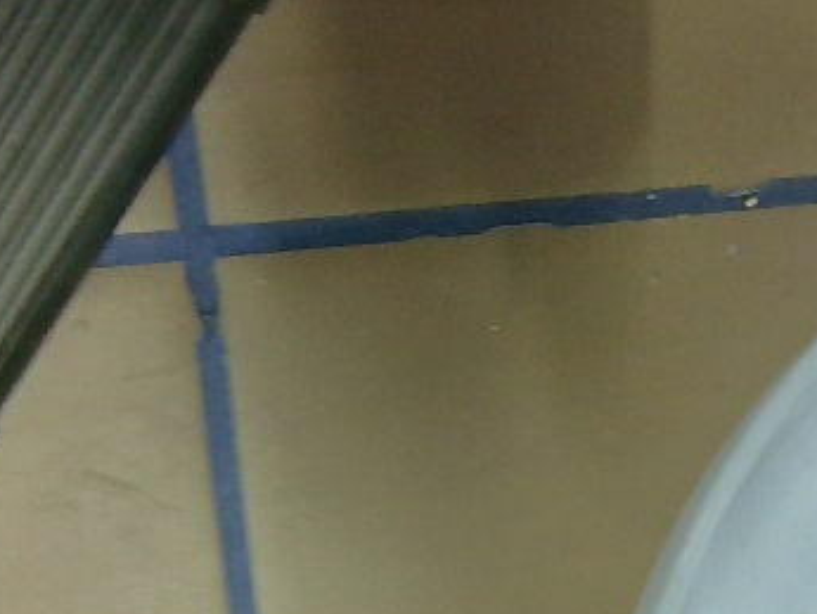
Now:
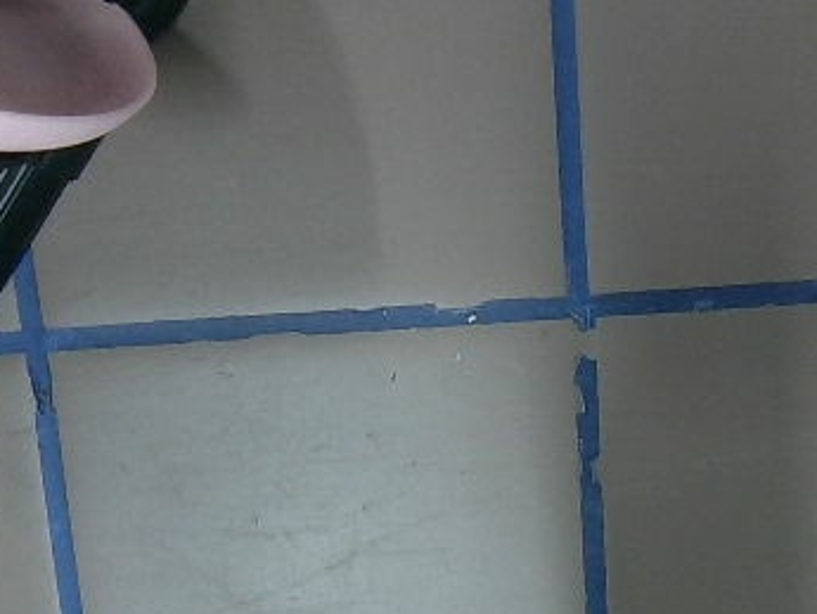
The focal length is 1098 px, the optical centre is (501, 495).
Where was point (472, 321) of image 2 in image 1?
[750, 205]
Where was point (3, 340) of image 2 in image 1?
[152, 244]
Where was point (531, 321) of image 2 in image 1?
[816, 208]
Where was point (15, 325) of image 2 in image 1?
[169, 224]
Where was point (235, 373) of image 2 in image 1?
[464, 279]
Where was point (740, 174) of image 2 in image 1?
out of view
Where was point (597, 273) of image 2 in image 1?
out of view
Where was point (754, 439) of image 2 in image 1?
out of view
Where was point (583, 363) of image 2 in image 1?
out of view
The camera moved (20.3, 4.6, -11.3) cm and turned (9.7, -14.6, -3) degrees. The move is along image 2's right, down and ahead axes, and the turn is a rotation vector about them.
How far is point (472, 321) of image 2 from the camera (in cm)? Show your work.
Same point in image 1: (750, 205)
Lens distortion: small
Corrected for the turn = (750, 205) rotated by (-9.7, 14.6, 3) degrees = (1068, 401)
Parallax in x = 1068 - 472 = 596 px
Pixels from centre = 1068 - 501 = 567 px
Depth = (focal length · move right - pixels from centre · move ahead) / parallax = (1098 · 20.3 - 567 · (-11.3)) / 596 = (22289.4 - (-6407.1)) / 596 = 28696.5 / 596 = 48.1 cm
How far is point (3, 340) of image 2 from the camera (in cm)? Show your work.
Same point in image 1: (152, 244)
Lens distortion: small
Corrected for the turn = (152, 244) rotated by (-9.7, 14.6, 3) degrees = (456, 432)
Parallax in x = 456 - 3 = 453 px
Pixels from centre = 456 - 501 = -45 px
Depth = (focal length · move right - pixels from centre · move ahead) / parallax = (1098 · 20.3 - (-45) · (-11.3)) / 453 = (22289.4 - 508.5) / 453 = 21780.9 / 453 = 48.1 cm
